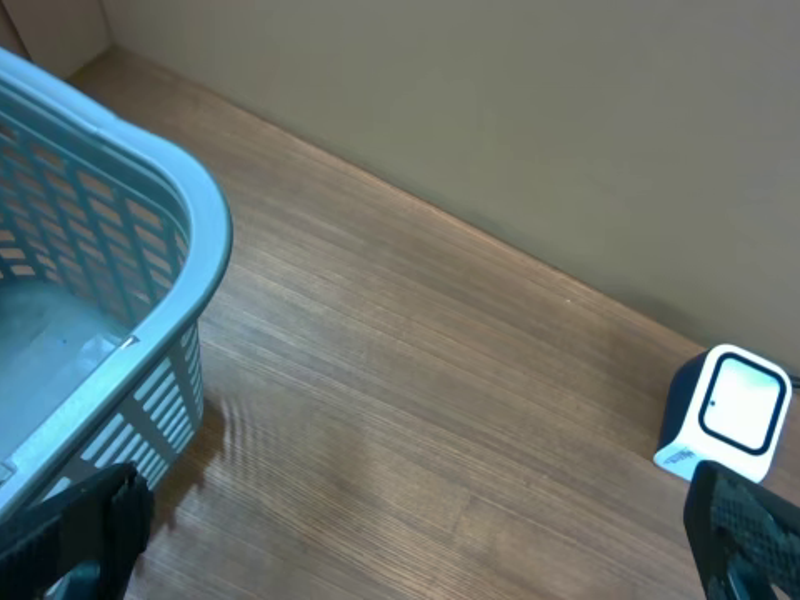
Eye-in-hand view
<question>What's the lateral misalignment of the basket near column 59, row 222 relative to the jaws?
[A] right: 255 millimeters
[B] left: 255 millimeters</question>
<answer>[B]</answer>
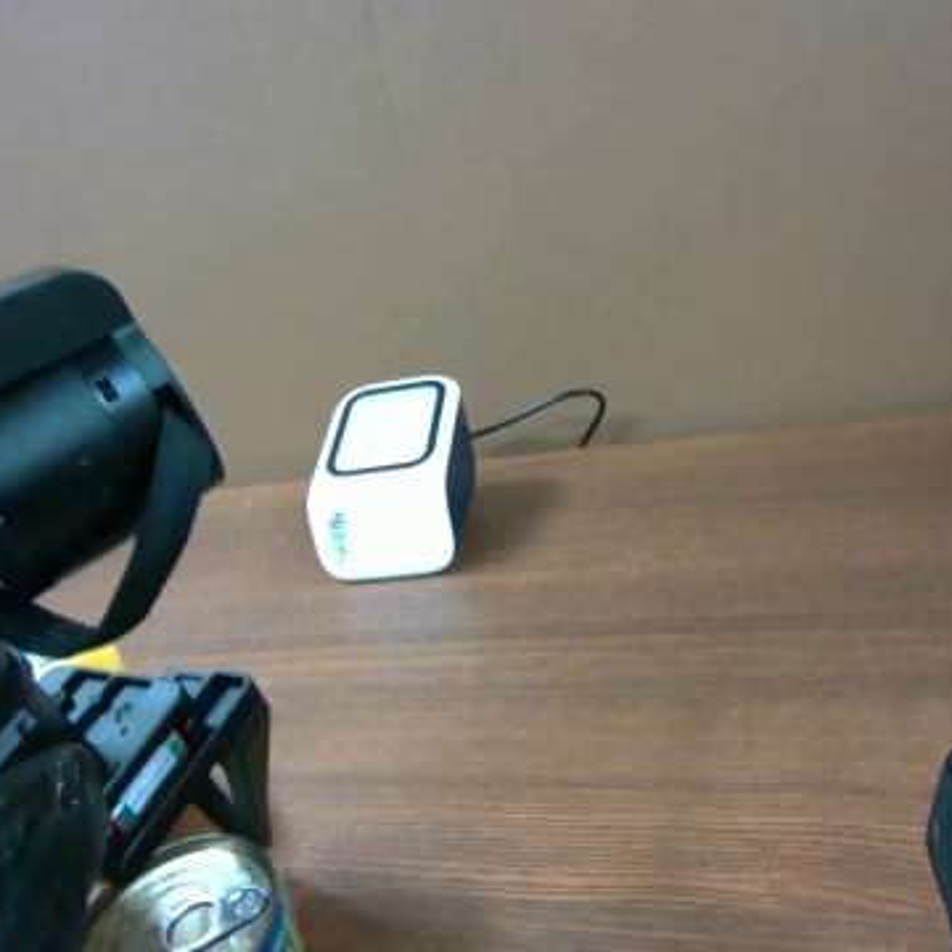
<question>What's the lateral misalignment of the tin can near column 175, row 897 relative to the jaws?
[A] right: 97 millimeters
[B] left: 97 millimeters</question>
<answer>[B]</answer>
